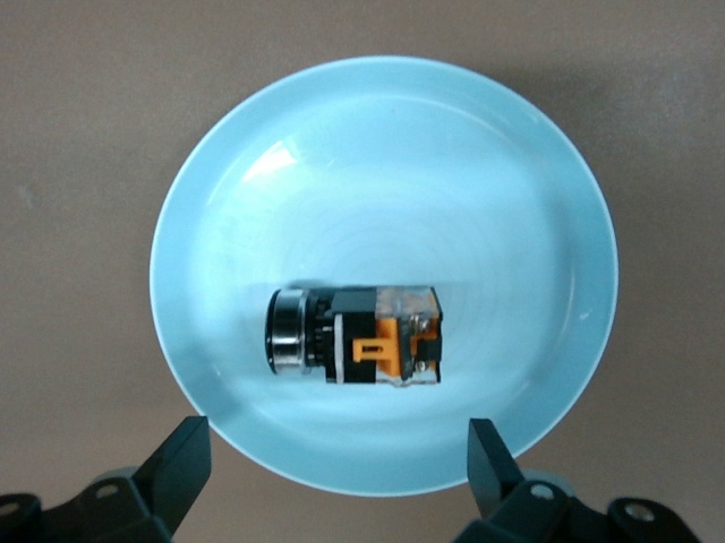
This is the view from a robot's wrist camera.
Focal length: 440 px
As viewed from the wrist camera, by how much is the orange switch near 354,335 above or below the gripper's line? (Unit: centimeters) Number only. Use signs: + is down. -4.1
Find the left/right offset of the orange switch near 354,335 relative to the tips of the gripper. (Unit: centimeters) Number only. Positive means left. -0.6
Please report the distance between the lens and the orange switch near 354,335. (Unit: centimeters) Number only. 16.0
